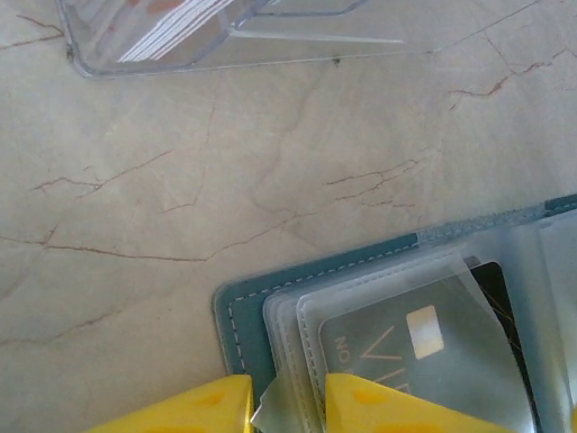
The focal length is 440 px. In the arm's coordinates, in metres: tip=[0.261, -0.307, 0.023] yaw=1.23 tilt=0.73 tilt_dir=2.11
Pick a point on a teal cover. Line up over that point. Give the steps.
Teal cover: at (240, 321)
Spot straight below the gripper: (279, 395)
Gap right in the image ≈ -0.009 m
Gap up in the image ≈ 0.016 m
Image right, in the arm's axes = (cos(yaw), sin(yaw)) = (cos(1.23), sin(1.23)) = (0.334, 0.942)
Image up, in the arm's axes = (-sin(yaw), cos(yaw)) = (-0.942, 0.334)
Move = gap right · image right + gap up · image up = -0.009 · (0.334, 0.942) + 0.016 · (-0.942, 0.334) = (-0.018, -0.003) m
New position = tip + move = (0.261, -0.307) + (-0.018, -0.003) = (0.243, -0.310) m
Length of the move = √((-0.018)² + (-0.003)²) = 0.018 m
Lined up before moving (within 0.02 m)? 0.018 < 0.02, so yes
